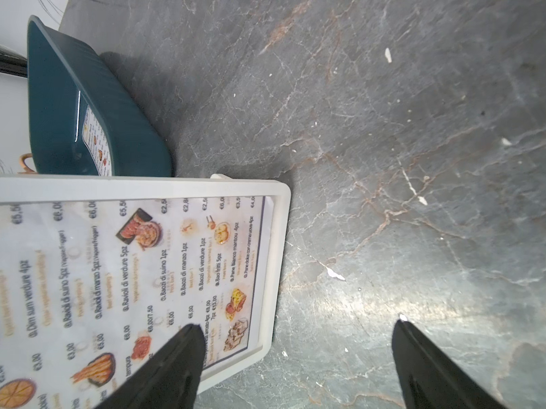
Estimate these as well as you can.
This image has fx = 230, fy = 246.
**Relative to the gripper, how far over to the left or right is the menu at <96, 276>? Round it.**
4 in to the left

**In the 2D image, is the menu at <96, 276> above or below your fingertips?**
Above

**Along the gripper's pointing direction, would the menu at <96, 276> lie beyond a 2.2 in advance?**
Nope

